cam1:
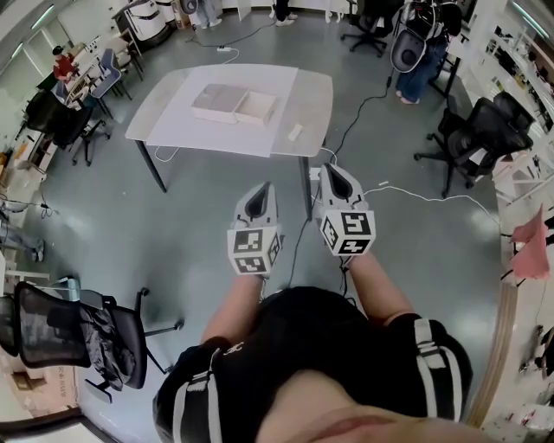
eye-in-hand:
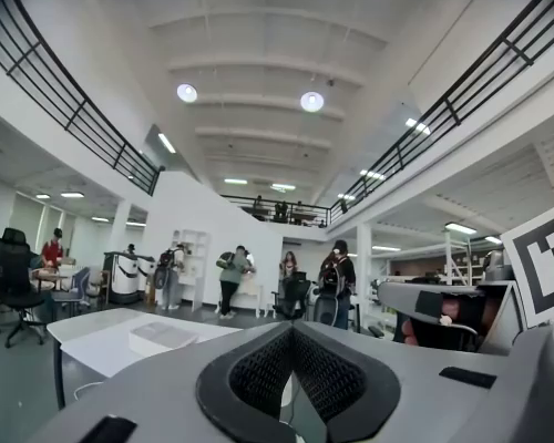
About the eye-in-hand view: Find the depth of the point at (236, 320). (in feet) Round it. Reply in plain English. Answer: About 10 feet.
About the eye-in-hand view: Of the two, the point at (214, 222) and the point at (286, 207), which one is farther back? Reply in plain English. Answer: I think the point at (286, 207).
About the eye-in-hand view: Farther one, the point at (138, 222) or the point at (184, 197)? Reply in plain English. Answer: The point at (138, 222) is the more distant one.
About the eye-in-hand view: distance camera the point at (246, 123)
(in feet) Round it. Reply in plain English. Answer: Somewhere near 19 feet.
